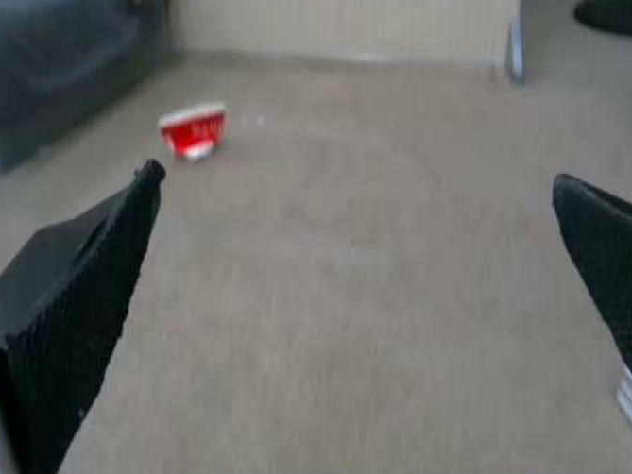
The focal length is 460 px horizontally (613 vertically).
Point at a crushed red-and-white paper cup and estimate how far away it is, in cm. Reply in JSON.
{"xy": [192, 131], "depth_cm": 107.9}
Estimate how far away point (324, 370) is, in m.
0.632
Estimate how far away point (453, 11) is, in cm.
139.3
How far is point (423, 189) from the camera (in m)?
0.952
